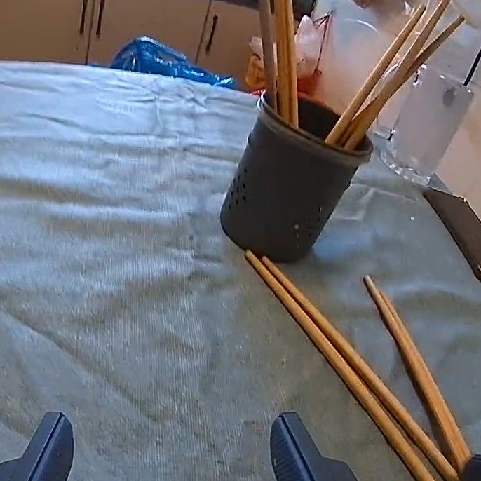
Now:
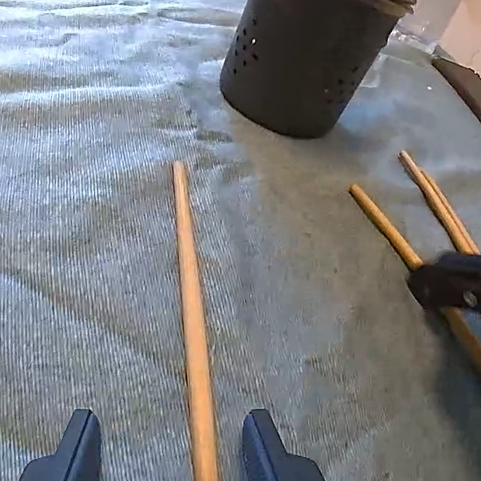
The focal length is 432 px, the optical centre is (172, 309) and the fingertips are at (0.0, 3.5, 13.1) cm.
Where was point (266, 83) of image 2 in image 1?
[250, 219]
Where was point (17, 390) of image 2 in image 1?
[39, 408]
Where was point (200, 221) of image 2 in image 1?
[185, 318]
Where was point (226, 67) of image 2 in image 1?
[225, 203]
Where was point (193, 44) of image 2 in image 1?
[206, 179]
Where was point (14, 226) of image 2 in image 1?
[53, 303]
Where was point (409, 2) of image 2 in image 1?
[367, 155]
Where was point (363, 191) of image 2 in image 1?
[321, 307]
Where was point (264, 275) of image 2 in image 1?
[225, 360]
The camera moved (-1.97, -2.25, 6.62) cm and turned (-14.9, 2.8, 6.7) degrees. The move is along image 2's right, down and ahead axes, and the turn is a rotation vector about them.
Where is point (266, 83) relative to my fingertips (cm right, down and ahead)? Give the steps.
Same point in image 1: (250, 219)
Lens distortion: too large to triangulate
Depth by eye ≈ 19.6 cm
Right of the camera ≈ 4.8 cm
Down from the camera ≈ -11.6 cm
Offset = (right, down, depth) - fingertips = (4.8, -11.6, 19.6) - (0.0, 3.5, 13.1) = (4.8, -15.1, 6.5) cm
Would the fingertips close on that exact spot? no
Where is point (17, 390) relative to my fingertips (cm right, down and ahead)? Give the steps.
Same point in image 1: (39, 408)
Lens distortion: large, but it has little effect on this depth
Corrected for the turn = (39, 408) rotated by (14.9, -2.8, -6.7) degrees = (26, 311)
Disparity in y = 311 - 390 = -79 px
Pixels from centre = 311 - 309 = 2 px
Depth = (focal length · move down - pixels from centre · move ahead) / disparity = (432 · (-2.25) - 2 · 6.62) / (-79) = (-972 - 13.24) / (-79) = -985.24 / (-79) = 12.5 cm
Right of the camera ≈ -4.8 cm
Down from the camera ≈ 2.5 cm
Offset = (right, down, depth) - fingertips = (-4.8, 2.5, 12.5) - (0.0, 3.5, 13.1) = (-4.8, -1.0, -0.6) cm
Would the fingertips close on that exact spot? maybe
